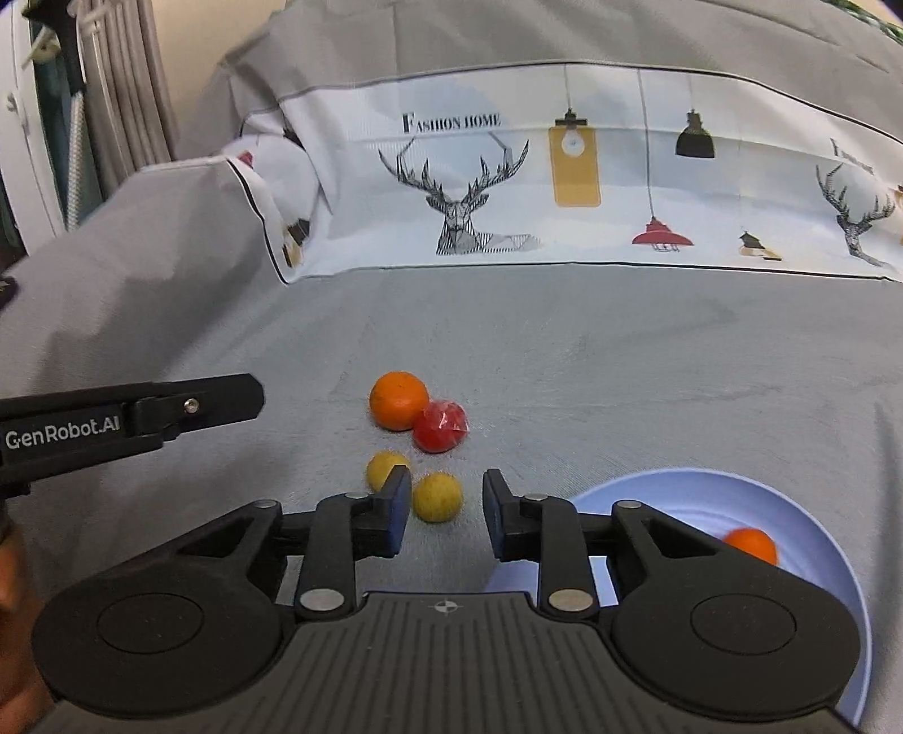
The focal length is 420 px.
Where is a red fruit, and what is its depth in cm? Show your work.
Pixel: (441, 425)
Opposite edges: (425, 452), (457, 404)
Size in the image = √((457 − 425)² + (452 − 404)²) = 58 px
Physical size ≈ 3.5 cm
Depth = focal length × physical size ÷ size in the image = 420 × 3.5 ÷ 58 = 25.3 cm
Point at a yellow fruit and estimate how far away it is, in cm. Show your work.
Pixel: (436, 497)
Opposite edges: (437, 472), (437, 523)
Size in the image = 523 − 472 = 51 px
Physical size ≈ 2.8 cm
Depth = focal length × physical size ÷ size in the image = 420 × 2.8 ÷ 51 = 23.1 cm
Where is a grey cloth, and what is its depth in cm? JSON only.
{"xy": [622, 350], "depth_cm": 31.1}
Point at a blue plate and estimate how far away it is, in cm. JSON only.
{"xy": [678, 486], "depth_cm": 19.0}
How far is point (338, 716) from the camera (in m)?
0.035
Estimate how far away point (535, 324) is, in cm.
35.3
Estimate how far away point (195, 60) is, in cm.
61.1
